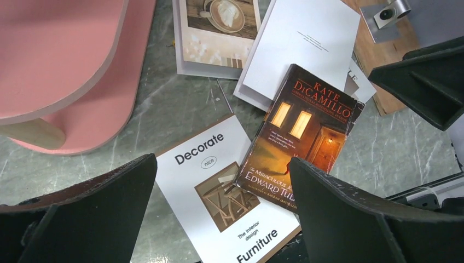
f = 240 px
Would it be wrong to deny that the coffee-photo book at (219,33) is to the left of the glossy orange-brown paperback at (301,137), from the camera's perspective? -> Yes
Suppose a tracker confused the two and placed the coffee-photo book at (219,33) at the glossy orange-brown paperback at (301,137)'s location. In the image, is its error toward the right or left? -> Right
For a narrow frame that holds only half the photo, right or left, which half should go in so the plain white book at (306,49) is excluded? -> Left
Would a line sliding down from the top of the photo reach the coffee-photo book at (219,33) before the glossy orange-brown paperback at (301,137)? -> Yes
